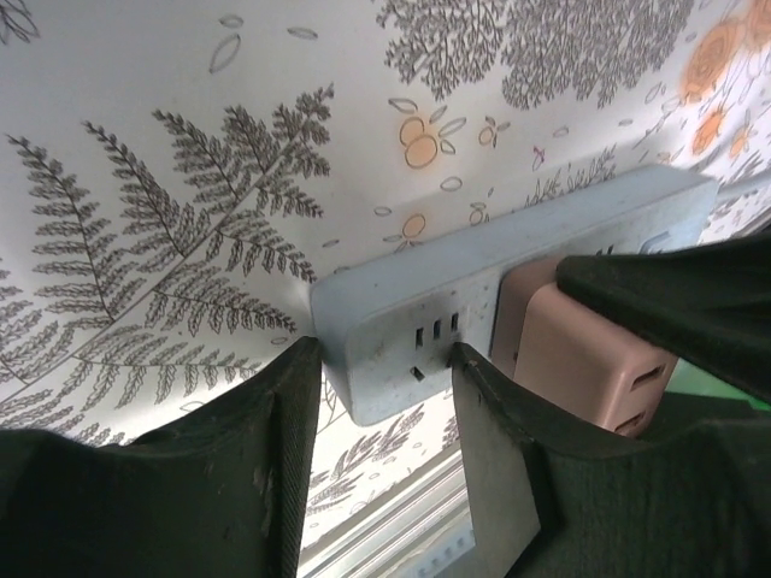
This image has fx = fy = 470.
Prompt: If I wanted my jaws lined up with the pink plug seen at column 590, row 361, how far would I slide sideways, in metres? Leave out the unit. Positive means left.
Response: -0.052

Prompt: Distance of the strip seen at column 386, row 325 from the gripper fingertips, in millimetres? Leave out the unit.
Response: 23

